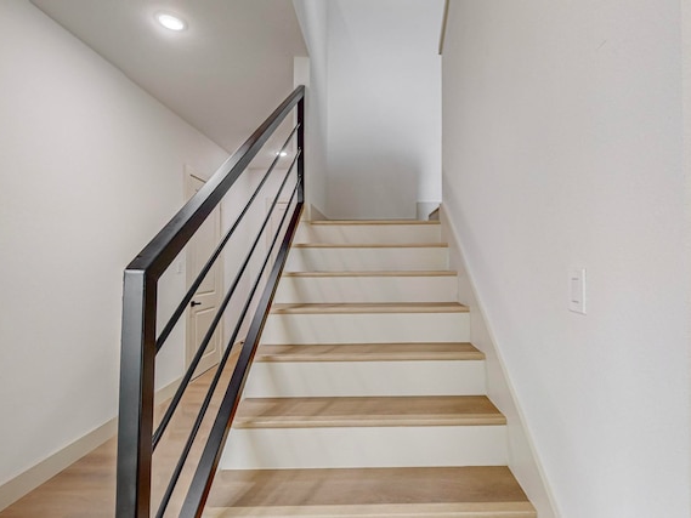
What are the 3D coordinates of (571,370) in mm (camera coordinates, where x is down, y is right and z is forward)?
(263, 532, 993)

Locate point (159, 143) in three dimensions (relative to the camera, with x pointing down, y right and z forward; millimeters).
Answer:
(-905, -1457, 3378)

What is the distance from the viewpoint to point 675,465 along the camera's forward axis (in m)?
0.67

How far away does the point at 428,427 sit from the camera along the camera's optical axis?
1446mm

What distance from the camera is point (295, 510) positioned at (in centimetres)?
121

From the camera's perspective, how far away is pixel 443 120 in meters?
2.70

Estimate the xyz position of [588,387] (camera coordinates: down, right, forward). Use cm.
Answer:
(28, 53, 92)

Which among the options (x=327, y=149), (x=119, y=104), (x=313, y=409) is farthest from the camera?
(x=327, y=149)

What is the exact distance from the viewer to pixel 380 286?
2.22 m

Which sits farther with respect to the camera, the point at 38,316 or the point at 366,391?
the point at 38,316

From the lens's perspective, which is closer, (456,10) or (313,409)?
(313,409)

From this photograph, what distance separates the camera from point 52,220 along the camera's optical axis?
2.25 meters

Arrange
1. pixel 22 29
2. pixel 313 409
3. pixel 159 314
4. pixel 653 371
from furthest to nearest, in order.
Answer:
1. pixel 159 314
2. pixel 22 29
3. pixel 313 409
4. pixel 653 371

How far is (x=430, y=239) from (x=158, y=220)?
2.10 meters

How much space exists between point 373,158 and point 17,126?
9.62 ft

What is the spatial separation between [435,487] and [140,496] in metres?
0.88

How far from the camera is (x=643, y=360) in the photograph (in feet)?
2.42

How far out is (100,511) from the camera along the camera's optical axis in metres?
1.85

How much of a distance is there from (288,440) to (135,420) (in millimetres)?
759

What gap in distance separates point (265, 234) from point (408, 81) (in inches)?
98.5

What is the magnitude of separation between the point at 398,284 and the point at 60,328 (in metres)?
1.81

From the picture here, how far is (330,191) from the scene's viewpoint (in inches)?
169

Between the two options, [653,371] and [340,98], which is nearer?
[653,371]
